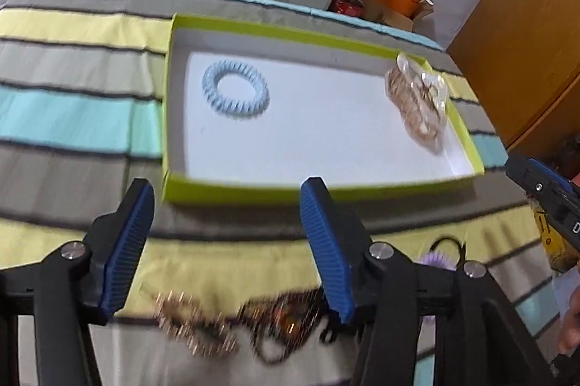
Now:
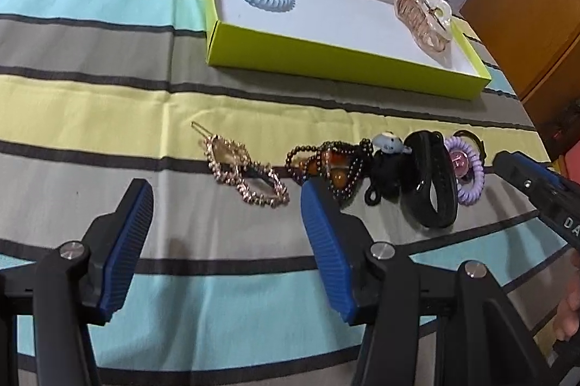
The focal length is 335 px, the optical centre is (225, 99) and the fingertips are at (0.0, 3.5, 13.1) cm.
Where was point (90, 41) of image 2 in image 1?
[42, 173]
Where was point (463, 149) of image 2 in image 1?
[440, 263]
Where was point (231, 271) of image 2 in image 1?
out of view
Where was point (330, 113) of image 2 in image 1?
[293, 248]
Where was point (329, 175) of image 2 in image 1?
[281, 329]
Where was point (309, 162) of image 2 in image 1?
[263, 312]
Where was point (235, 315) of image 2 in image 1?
out of view
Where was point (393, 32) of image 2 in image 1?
[380, 120]
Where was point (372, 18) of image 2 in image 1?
[358, 102]
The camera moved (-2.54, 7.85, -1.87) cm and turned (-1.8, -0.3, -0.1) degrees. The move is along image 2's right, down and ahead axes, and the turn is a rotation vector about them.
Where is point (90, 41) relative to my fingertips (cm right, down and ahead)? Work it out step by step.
In image 1: (42, 173)
Lens distortion: too large to triangulate
Depth by eye ≈ 20.5 cm
Right of the camera ≈ -8.9 cm
Down from the camera ≈ -3.8 cm
Offset = (right, down, depth) − fingertips = (-8.9, -3.8, 20.5) − (0.0, 3.5, 13.1) = (-8.9, -7.3, 7.4) cm
Is that point where the fingertips would close? no
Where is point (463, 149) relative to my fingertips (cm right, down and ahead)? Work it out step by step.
In image 1: (440, 263)
Lens distortion: too large to triangulate
Depth by eye ≈ 21.3 cm
Right of the camera ≈ 18.8 cm
Down from the camera ≈ 4.0 cm
Offset = (right, down, depth) − fingertips = (18.8, 4.0, 21.3) − (0.0, 3.5, 13.1) = (18.8, 0.5, 8.2) cm
Is that point where the fingertips would close? no
